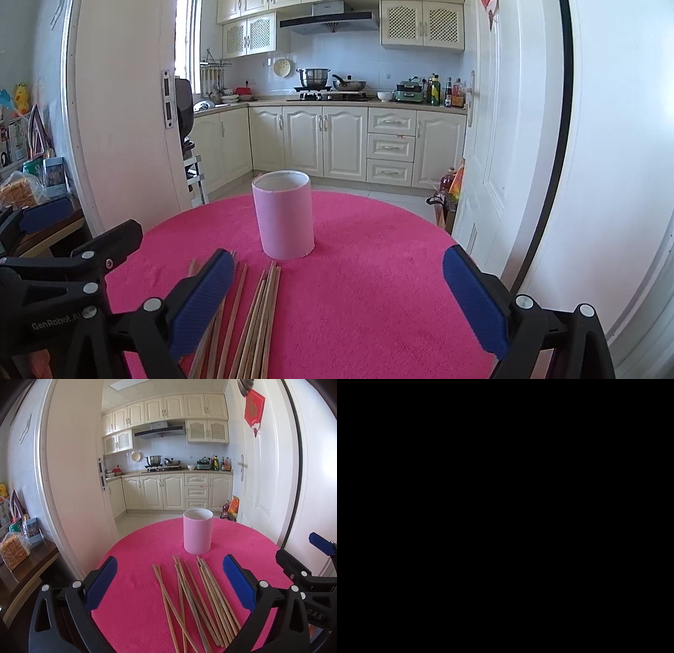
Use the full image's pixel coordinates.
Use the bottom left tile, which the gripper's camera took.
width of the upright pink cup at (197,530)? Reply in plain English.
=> The width of the upright pink cup at (197,530) is 0.077 meters.
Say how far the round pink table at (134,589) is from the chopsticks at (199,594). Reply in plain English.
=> distance from the round pink table at (134,589) to the chopsticks at (199,594) is roughly 0.138 meters
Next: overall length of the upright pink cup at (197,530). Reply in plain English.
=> End to end, the upright pink cup at (197,530) spans about 0.134 meters.
